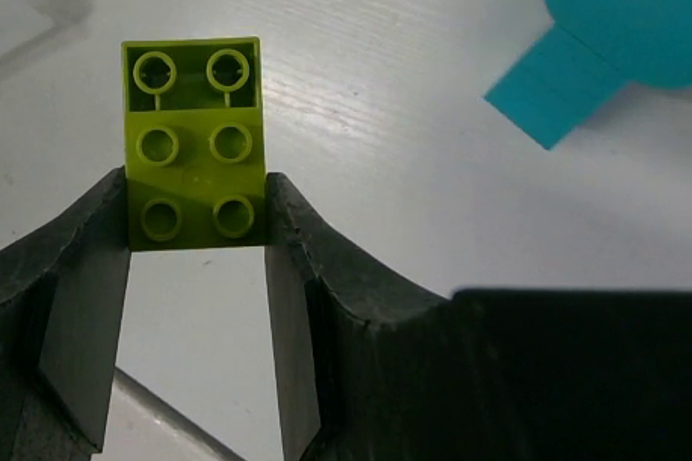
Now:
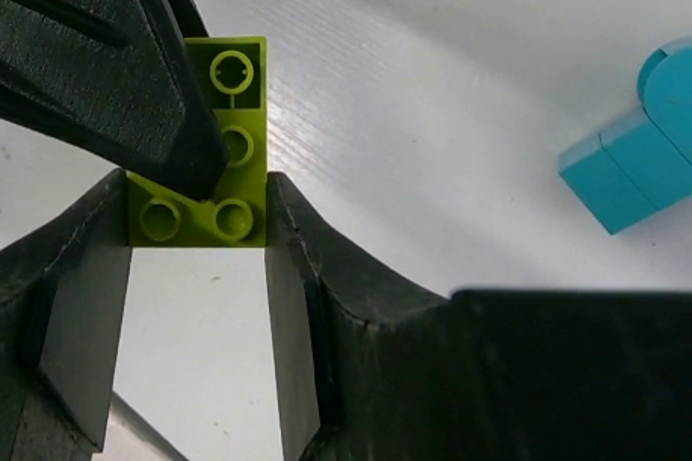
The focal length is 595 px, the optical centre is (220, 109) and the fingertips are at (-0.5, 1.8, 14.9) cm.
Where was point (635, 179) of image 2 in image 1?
[556, 87]
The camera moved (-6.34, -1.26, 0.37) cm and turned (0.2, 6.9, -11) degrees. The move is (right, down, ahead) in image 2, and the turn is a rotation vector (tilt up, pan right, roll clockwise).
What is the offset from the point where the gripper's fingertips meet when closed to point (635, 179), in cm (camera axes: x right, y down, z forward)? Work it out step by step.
Match in image 1: (556, 87)
Lens distortion: small
Without the rotation = (556, 87) rotated by (-0.2, -6.9, 11) degrees = (465, 144)
Disparity in x = 465 − 635 = -170 px
Pixels from centre = 465 − 220 = 245 px
Depth = (focal length × move right − pixels from centre × move ahead) ÷ disparity = (595 × (-6.34) − 245 × 0.37) ÷ (-170) = (-3772.3 − 90.65) ÷ (-170) = -3862.95 ÷ (-170) = 22.7 cm
Right of the camera ≈ 16.1 cm
Down from the camera ≈ 2.7 cm
From the fingertips = (right, down, depth) − fingertips = (16.1, 2.7, 22.7) − (-0.5, 1.8, 14.9) = (16.6, 0.9, 7.8) cm
Between the fingers? no
